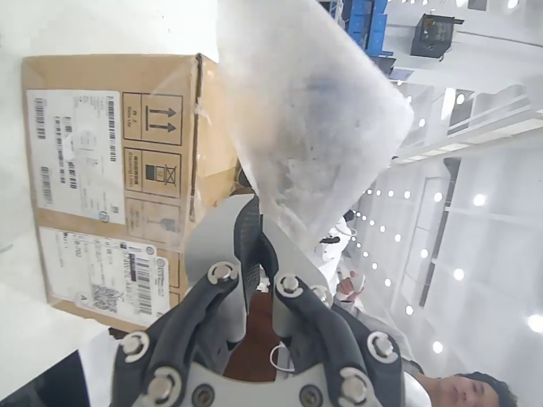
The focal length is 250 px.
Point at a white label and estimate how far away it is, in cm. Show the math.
Pixel: (75, 128)
Edges: (73, 90), (78, 215)
Size in the image = √((78 − 73)² + (215 − 90)²) = 125 px
Actual size ≈ 10.0 cm
Distance = focal length × actual size / size in the image = 250 × 10.0 / 125 = 20.0 cm
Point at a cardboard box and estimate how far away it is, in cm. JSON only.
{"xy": [130, 148], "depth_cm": 18.6}
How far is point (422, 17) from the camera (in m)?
4.54
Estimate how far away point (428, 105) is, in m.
6.21
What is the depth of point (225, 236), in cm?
10.3
